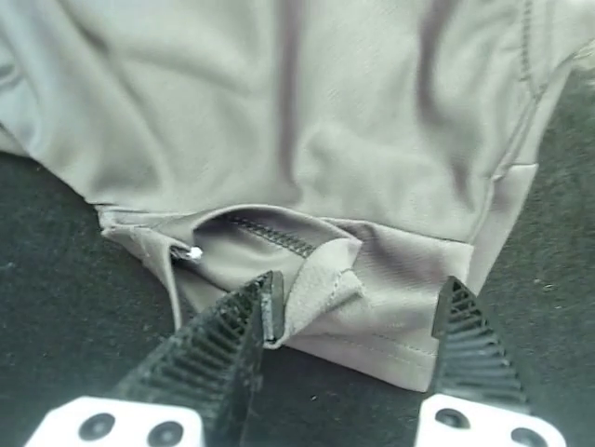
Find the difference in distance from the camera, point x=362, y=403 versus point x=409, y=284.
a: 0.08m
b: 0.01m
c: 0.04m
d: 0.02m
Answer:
c
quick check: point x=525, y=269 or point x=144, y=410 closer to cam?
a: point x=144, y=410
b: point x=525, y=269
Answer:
a
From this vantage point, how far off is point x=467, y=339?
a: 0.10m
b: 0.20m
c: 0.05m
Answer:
a
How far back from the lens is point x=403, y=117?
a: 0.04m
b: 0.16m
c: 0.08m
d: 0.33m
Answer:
b
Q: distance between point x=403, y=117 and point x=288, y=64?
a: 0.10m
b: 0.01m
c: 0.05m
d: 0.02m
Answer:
c
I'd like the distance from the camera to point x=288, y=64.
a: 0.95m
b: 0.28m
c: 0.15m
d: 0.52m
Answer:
c
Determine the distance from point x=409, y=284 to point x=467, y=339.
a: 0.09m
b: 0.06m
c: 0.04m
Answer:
b
